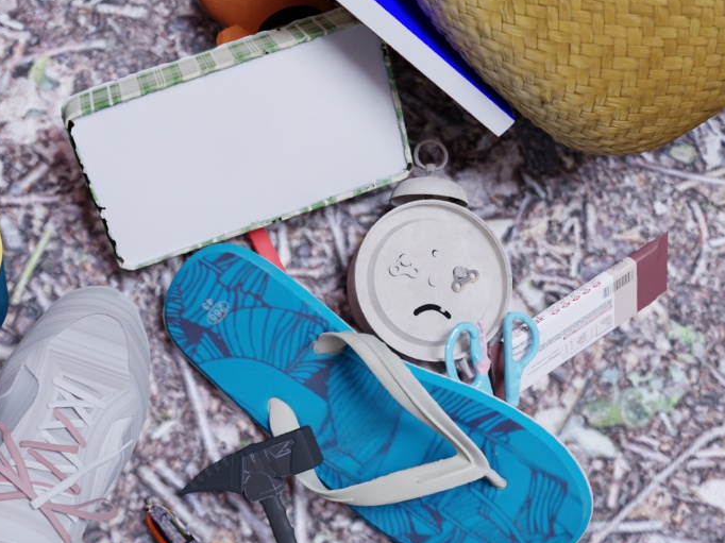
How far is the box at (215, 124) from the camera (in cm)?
61.9
